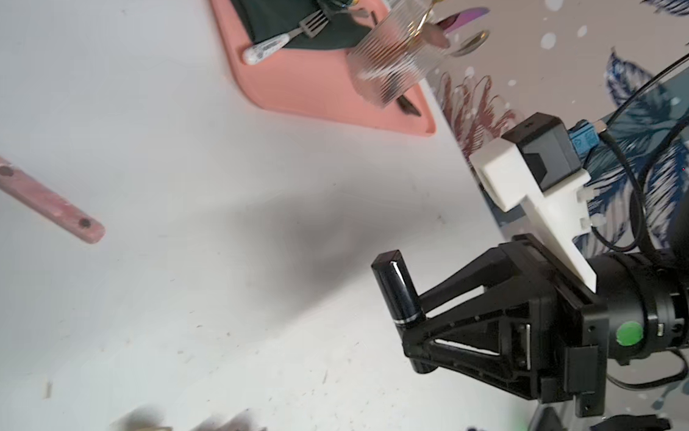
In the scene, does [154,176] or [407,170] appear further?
[407,170]

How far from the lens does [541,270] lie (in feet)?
0.777

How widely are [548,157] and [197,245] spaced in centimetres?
23.9

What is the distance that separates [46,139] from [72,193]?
1.42 inches

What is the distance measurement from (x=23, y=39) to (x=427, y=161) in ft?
1.606

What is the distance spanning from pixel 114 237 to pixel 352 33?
451mm

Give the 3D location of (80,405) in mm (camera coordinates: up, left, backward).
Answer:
(-94, 140, -221)

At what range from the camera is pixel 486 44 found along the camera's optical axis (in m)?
0.762

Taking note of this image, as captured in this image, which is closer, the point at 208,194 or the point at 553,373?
the point at 553,373

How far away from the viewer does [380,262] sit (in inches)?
9.72

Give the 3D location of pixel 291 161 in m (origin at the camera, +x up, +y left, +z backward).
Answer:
(0.051, 0.053, -0.415)

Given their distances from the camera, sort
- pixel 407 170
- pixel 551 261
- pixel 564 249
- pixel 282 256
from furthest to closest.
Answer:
pixel 407 170 → pixel 282 256 → pixel 551 261 → pixel 564 249

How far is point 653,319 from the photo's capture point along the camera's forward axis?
22.0cm

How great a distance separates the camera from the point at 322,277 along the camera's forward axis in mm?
381

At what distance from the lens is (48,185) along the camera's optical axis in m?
0.254

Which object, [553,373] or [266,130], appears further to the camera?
[266,130]

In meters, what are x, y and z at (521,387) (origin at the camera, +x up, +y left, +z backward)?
(-0.092, -0.102, -0.232)

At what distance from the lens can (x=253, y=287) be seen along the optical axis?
0.325m

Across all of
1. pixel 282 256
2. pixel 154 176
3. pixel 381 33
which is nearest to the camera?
pixel 154 176

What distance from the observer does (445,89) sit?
825 mm

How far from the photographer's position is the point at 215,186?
339 millimetres

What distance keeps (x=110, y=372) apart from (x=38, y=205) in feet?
0.322

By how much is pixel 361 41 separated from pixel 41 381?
0.497m
